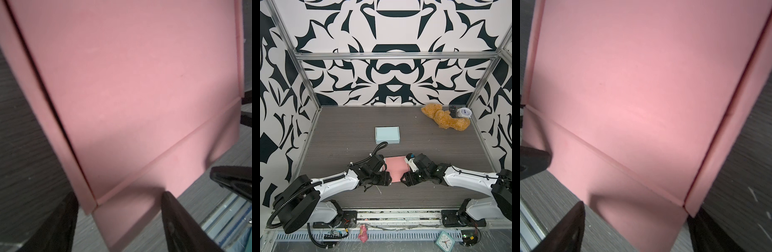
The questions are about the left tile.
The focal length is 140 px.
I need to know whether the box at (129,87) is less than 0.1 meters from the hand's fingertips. yes
